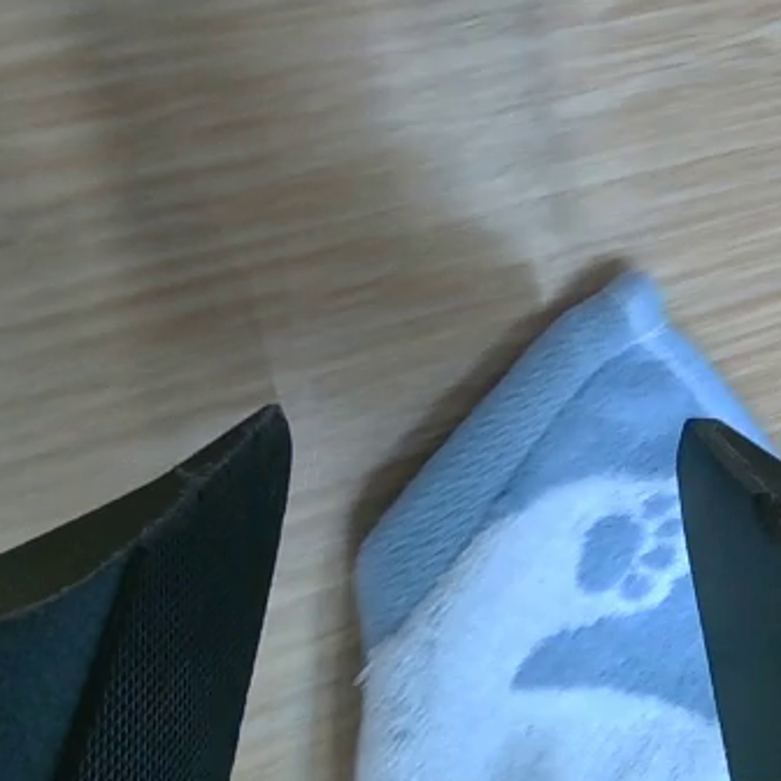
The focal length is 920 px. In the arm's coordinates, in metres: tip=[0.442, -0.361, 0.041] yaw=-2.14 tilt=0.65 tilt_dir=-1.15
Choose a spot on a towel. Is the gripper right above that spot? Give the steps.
Towel: pixel (542, 737)
Going straight down, the gripper lands at: (442, 376)
Gap right in the picture ≈ 0.020 m
Gap up in the picture ≈ -0.091 m
Picture right, in the arm's axes = (cos(yaw), sin(yaw)) = (cos(-2.14), sin(-2.14)) = (-0.539, -0.842)
Picture up, in the arm's axes = (-sin(yaw), cos(yaw)) = (0.842, -0.539)
Move = gap right * picture right + gap up * picture up = 0.020 * (-0.539, -0.842) + (-0.091) * (0.842, -0.539) = (-0.087, 0.032) m
New position = tip + move = (0.442, -0.361) + (-0.087, 0.032) = (0.355, -0.329) m
Distance to move = sqrt((-0.087)^2 + 0.032^2) = 0.093 m
Lined up (within 0.02 m)? 0.093 >= 0.02, so no
